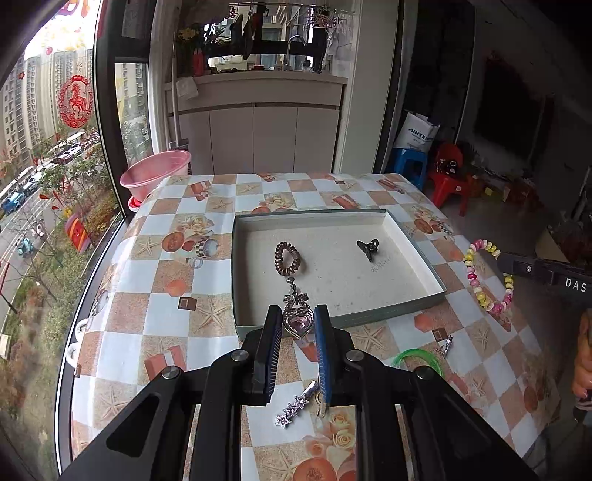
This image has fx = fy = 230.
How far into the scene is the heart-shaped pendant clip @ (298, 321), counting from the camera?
~13.1cm
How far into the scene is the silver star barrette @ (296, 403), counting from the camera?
~19.4cm
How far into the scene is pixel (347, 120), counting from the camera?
~127.9cm
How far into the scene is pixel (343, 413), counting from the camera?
~19.2cm
